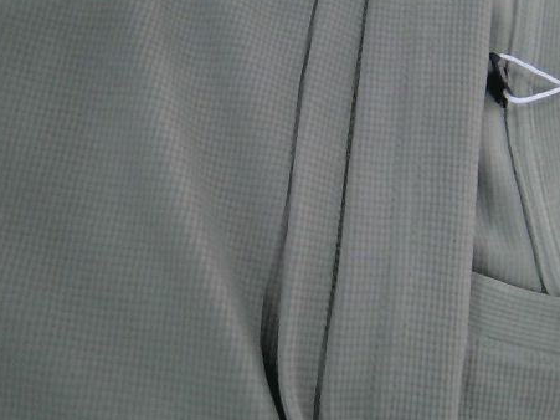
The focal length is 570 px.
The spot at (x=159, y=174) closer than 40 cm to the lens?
Yes.

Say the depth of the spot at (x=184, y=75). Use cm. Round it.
Around 18 cm.

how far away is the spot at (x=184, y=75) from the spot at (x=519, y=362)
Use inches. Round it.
About 5 in.

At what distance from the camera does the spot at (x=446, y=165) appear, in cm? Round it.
Roughly 19 cm.

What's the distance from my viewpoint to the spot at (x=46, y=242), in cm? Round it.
The spot at (x=46, y=242) sits about 16 cm away.

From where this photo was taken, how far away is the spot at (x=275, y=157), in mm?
The spot at (x=275, y=157) sits about 178 mm away.

